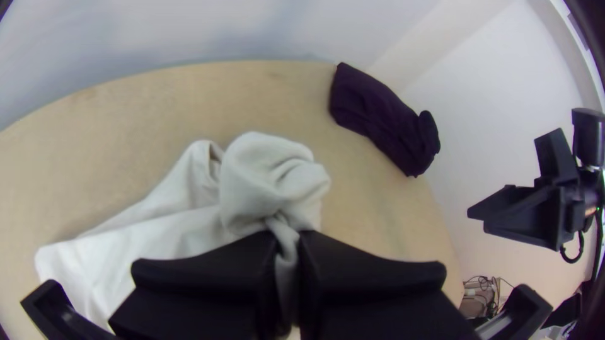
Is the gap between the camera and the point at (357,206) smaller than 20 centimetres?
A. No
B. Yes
A
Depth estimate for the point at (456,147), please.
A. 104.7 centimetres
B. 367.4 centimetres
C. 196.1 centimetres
A
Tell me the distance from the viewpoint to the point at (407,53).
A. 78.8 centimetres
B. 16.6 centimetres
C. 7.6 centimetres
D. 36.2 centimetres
A
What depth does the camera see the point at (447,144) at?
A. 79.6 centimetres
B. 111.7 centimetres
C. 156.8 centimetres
B
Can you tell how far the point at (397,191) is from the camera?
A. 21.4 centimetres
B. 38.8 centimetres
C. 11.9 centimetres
B
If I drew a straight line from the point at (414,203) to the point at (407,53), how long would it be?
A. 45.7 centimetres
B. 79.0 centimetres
B
